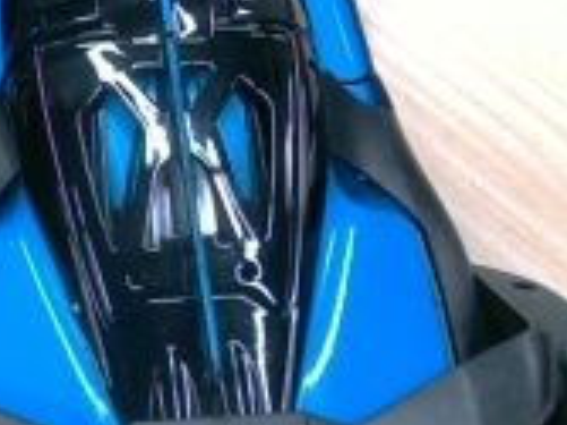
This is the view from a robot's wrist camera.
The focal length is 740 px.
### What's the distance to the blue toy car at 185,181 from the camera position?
Roughly 8.8 cm

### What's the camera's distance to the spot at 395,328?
Roughly 8.4 cm

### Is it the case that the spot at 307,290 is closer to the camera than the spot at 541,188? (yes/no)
Yes

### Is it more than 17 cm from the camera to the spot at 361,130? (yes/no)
No

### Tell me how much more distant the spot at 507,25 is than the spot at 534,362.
Roughly 8.6 cm

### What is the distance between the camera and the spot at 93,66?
Roughly 9.3 cm

